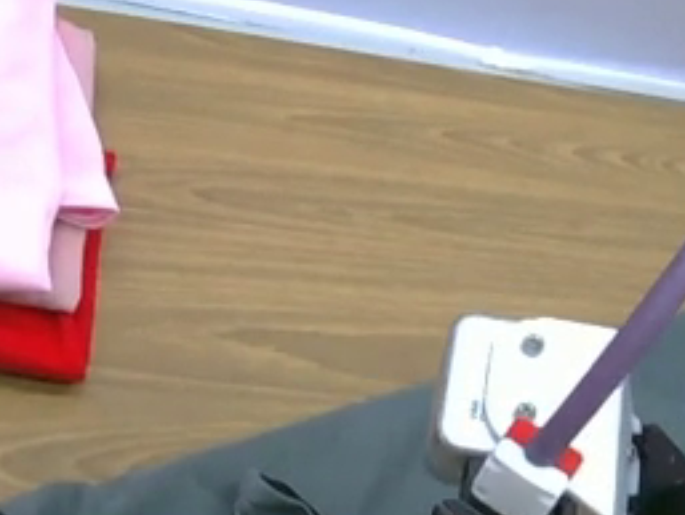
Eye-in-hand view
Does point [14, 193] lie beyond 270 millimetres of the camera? yes
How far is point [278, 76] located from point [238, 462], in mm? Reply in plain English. The Euclidean distance from point [278, 76] to point [238, 462] measures 276 millimetres.
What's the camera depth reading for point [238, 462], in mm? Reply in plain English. Looking through the camera, point [238, 462] is about 456 millimetres away.
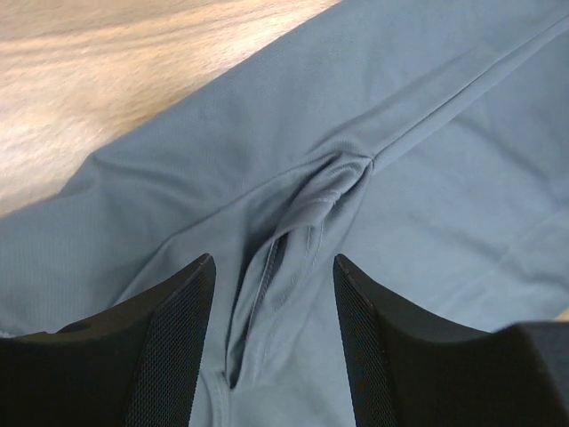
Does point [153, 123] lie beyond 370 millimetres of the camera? no
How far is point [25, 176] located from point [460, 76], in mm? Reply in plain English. The Euclidean distance from point [25, 176] to point [460, 76] measures 259 millimetres.
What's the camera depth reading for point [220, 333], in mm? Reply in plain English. Looking through the camera, point [220, 333] is about 208 millimetres away.
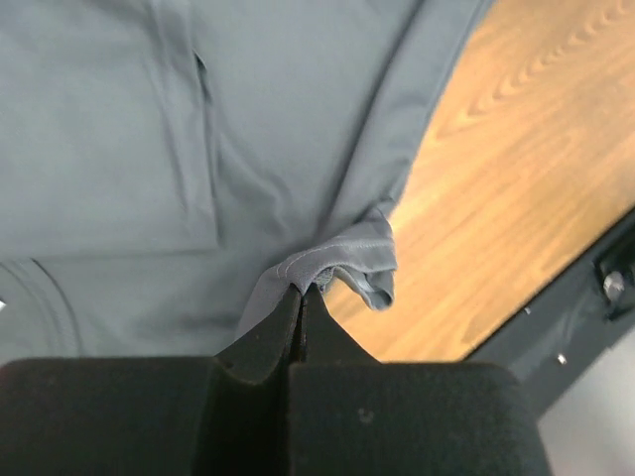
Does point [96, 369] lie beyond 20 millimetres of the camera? yes
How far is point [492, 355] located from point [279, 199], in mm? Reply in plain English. The Euclidean distance from point [492, 355] to point [279, 199] measures 256 millimetres.
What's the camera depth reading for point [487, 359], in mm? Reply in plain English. Looking through the camera, point [487, 359] is about 361 millimetres away.
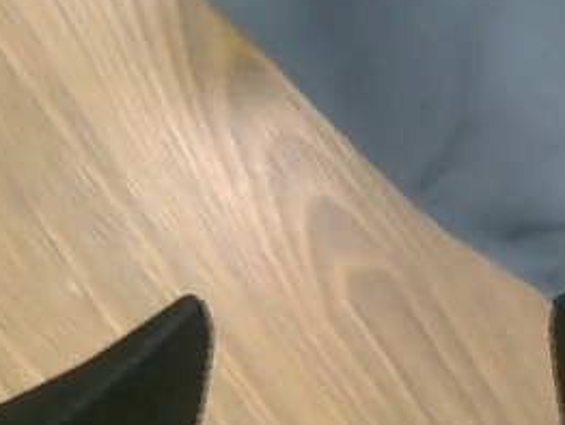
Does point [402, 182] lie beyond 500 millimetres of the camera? no
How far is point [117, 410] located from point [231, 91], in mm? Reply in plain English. The Euclidean distance from point [117, 410] to point [231, 91] measures 110 millimetres.
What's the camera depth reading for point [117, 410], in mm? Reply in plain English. Looking through the camera, point [117, 410] is about 108 millimetres away.
